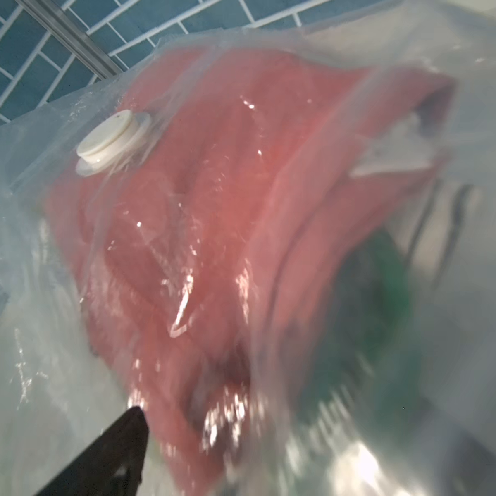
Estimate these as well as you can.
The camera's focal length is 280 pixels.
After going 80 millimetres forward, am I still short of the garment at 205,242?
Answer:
No.
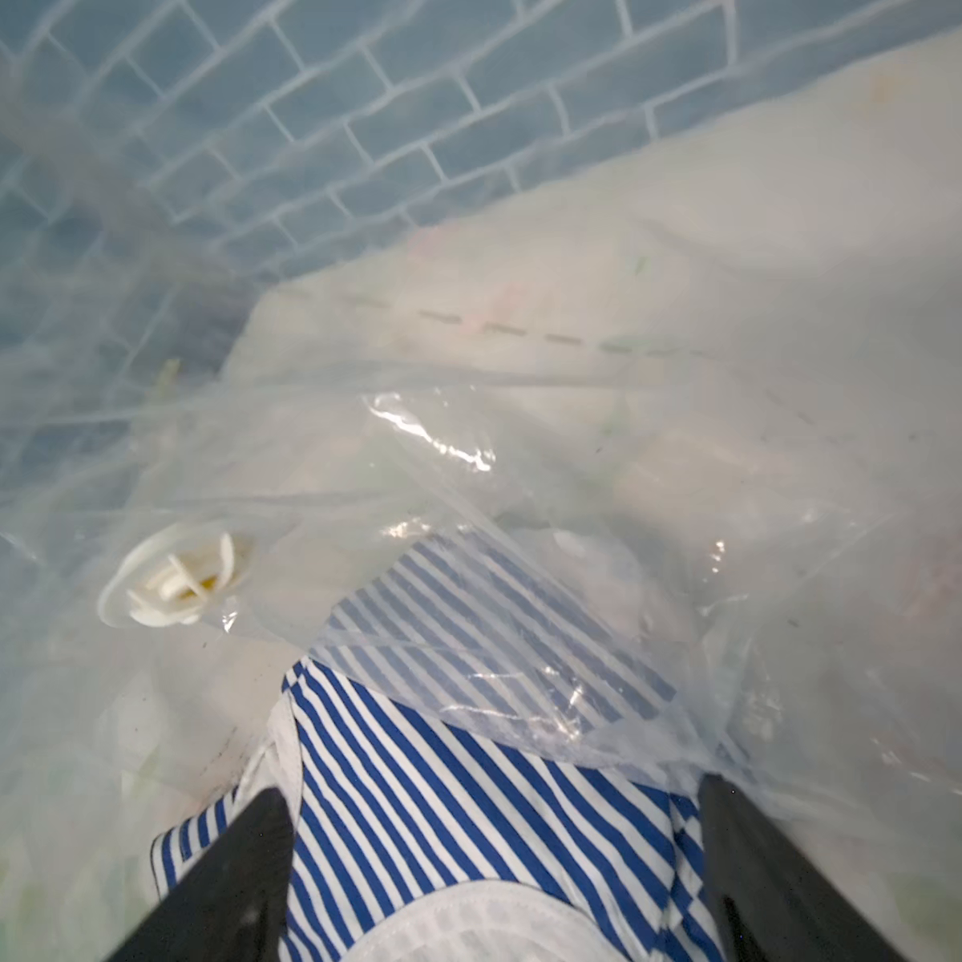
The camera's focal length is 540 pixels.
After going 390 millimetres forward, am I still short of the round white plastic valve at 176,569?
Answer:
No.
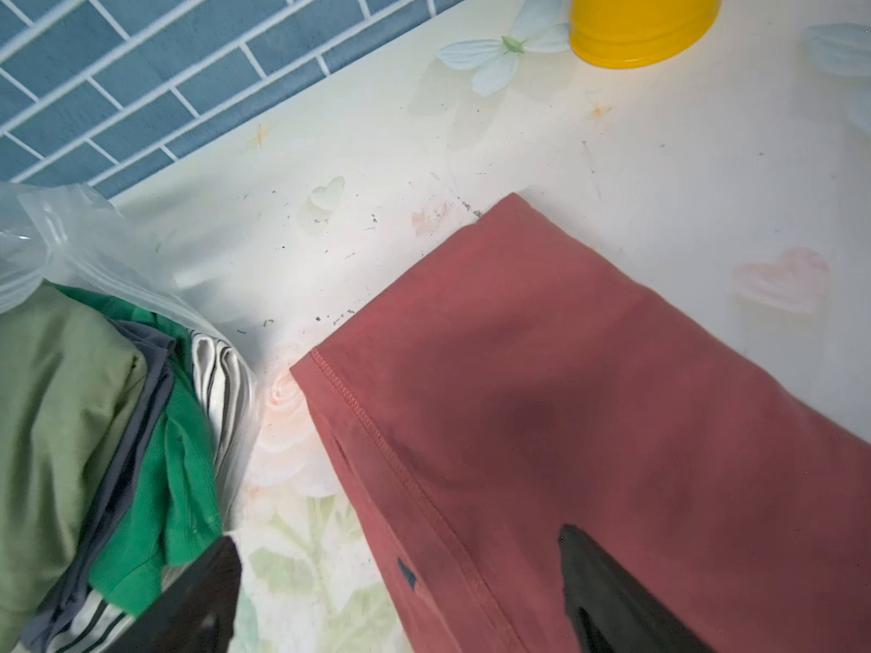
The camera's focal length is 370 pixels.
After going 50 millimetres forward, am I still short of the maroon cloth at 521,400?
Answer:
Yes.
